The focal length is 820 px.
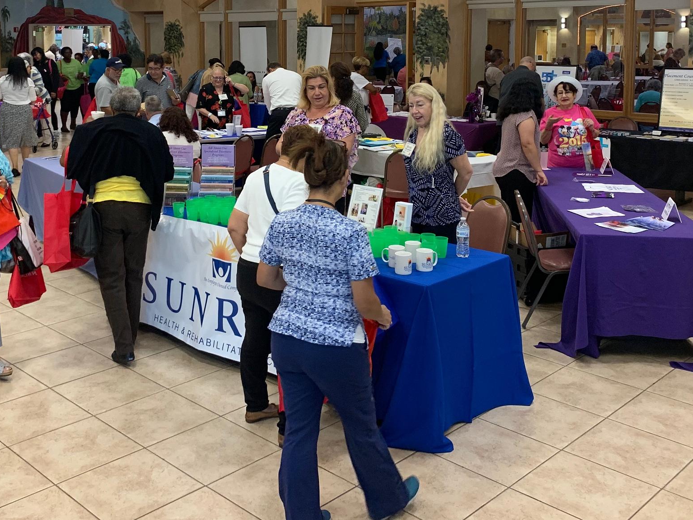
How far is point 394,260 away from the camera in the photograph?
359 cm

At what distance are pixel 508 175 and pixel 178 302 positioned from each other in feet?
8.34

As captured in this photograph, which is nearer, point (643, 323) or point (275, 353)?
point (275, 353)

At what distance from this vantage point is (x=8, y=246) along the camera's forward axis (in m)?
4.21

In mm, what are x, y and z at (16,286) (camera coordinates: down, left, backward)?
(141, 1734, -4281)

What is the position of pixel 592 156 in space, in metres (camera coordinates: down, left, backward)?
(-0.81, -1.93, -6.52)

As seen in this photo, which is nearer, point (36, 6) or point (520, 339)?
point (520, 339)

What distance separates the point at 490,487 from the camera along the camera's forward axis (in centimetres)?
327

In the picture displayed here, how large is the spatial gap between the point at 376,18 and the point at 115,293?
1017cm

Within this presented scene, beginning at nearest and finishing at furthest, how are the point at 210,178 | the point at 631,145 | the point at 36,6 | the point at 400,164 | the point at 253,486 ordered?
the point at 253,486 → the point at 210,178 → the point at 400,164 → the point at 631,145 → the point at 36,6

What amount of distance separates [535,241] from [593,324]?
65 centimetres

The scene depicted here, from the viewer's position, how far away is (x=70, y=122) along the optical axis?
15812mm

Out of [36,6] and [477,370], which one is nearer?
[477,370]

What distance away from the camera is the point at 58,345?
190 inches

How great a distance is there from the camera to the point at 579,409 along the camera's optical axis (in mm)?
4003

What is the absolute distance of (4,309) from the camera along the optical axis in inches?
219

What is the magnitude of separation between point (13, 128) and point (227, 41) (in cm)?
666

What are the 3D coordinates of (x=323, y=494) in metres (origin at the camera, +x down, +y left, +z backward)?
(0.92, 0.09, -3.21)

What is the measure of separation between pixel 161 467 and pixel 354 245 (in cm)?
149

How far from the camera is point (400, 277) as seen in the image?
350cm

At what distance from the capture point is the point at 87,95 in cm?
1471

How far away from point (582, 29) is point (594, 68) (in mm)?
561

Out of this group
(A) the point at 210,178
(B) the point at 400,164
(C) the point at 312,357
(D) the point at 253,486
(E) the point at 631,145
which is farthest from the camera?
(E) the point at 631,145
